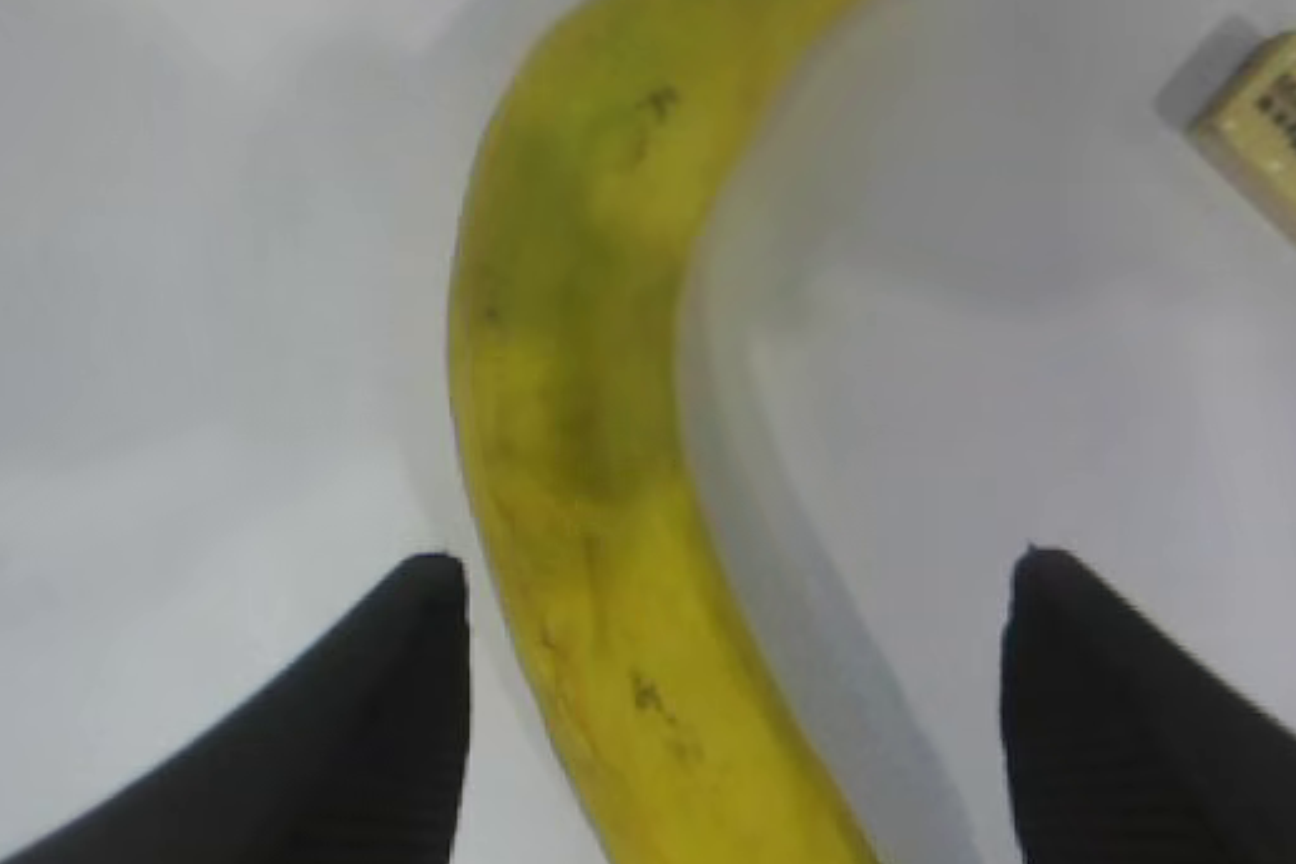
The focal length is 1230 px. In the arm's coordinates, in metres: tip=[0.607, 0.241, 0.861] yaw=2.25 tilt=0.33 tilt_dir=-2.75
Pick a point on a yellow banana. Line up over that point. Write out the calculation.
Yellow banana: pixel (619, 131)
Spot straight below the gripper: (700, 530)
Offset right in the image ≈ -0.012 m
Offset up in the image ≈ 0.053 m
Image right, in the arm's axes = (cos(yaw), sin(yaw)) = (cos(2.25), sin(2.25)) = (-0.628, 0.778)
Image up, in the arm's axes = (-sin(yaw), cos(yaw)) = (-0.778, -0.628)
Move = offset right × image right + offset up × image up = -0.012 × (-0.628, 0.778) + 0.053 × (-0.778, -0.628) = (-0.034, -0.043) m
Goal = tip + move = (0.607, 0.241) + (-0.034, -0.043) = (0.573, 0.198) m
Length of the move = √((-0.034)² + (-0.043)²) = 0.055 m
Lined up to begin with (within 0.02 m)? 0.055 ≥ 0.02, so no
